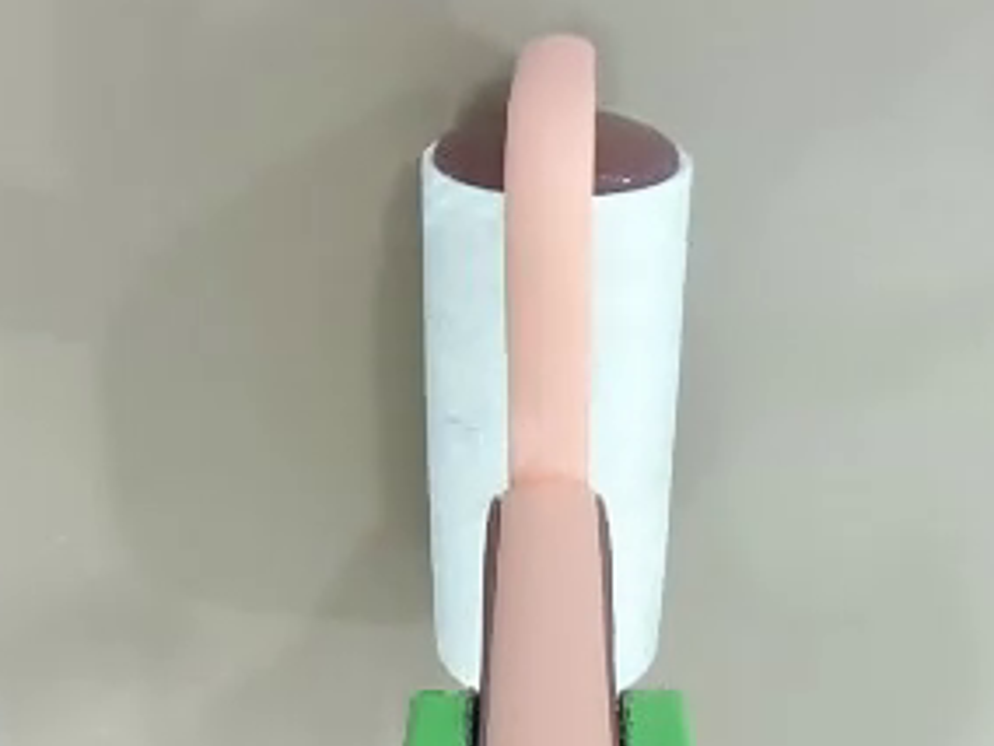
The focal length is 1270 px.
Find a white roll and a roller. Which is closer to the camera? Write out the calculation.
White roll: pixel (642, 236), depth ≈ 19.2 cm
Roller: pixel (554, 208), depth ≈ 16.5 cm
Depths: 16.5 < 19.2
Closer to the camera: roller
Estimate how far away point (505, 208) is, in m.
0.168
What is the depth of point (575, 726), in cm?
13.5
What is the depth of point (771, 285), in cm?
27.0
